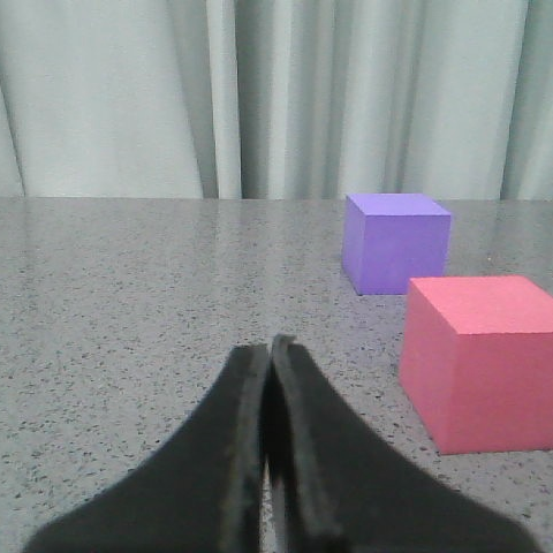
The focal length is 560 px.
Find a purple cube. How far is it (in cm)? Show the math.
Position in the image: (394, 241)
Endpoints: (343, 244), (448, 244)
Size in pixels = 448 − 343 = 105 px
Physical size ≈ 7.8 cm
Distance from the camera = focal length × physical size ÷ size in pixels = 560 × 7.8 ÷ 105 = 41.6 cm
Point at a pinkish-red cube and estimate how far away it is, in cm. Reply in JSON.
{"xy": [497, 358], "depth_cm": 23.3}
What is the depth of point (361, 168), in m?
0.661
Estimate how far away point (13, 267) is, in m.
0.440
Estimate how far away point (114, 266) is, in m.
0.445
